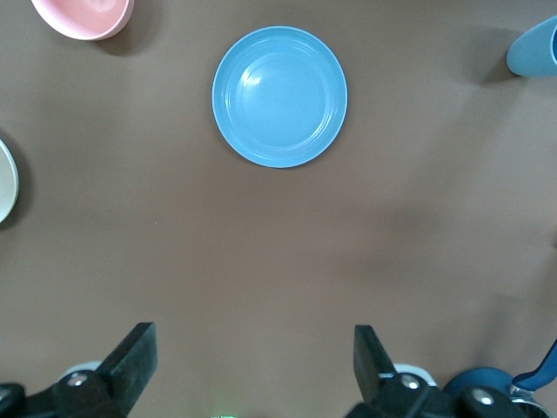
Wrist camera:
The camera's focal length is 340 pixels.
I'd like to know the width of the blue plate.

About 20.0cm.

